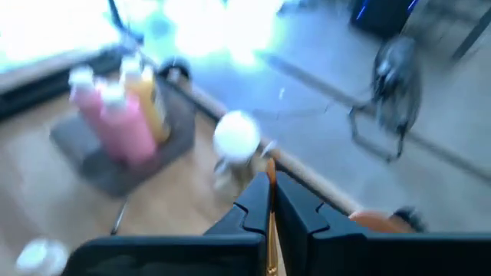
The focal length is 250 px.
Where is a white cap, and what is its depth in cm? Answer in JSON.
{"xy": [238, 133], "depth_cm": 30.1}
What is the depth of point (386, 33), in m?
2.367
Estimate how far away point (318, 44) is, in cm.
231.3
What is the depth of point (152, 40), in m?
2.205
